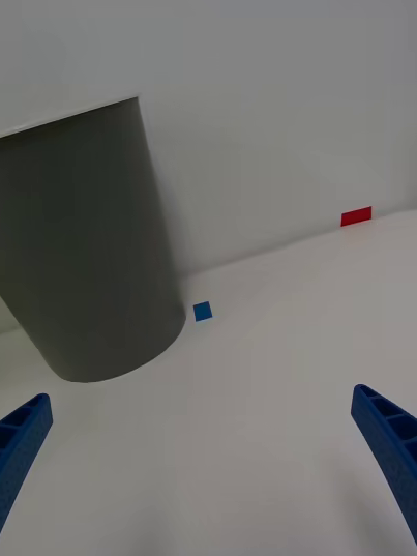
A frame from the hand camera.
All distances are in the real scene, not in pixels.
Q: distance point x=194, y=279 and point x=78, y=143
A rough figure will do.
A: 11 inches.
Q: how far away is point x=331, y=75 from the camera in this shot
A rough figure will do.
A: 19 inches.
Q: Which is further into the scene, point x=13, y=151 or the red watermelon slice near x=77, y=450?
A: I'd need a view that shows the red watermelon slice, and this one doesn't.
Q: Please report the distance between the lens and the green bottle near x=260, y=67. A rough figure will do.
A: I'd need a view that shows the green bottle, and this one doesn't.
